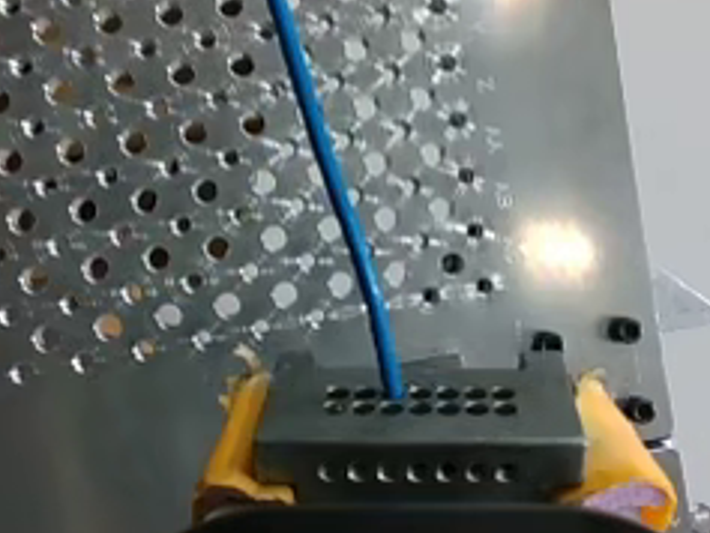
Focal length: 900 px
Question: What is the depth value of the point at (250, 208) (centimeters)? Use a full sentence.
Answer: Measured from the camera, the point at (250, 208) is 31.3 cm away.

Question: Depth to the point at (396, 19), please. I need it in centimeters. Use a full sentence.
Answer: The estimated depth of the point at (396, 19) from the camera is 31.4 cm.

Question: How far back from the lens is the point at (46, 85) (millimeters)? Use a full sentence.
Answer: In this image, the depth of the point at (46, 85) is roughly 306 mm.

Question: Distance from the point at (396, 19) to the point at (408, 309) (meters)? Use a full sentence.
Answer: The 3D distance between the point at (408, 309) and the point at (396, 19) comes to 0.101 m.

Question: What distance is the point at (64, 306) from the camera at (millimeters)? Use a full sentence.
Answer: The point at (64, 306) has a depth from the camera of 309 mm.

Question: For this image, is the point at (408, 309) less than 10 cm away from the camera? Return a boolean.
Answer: False

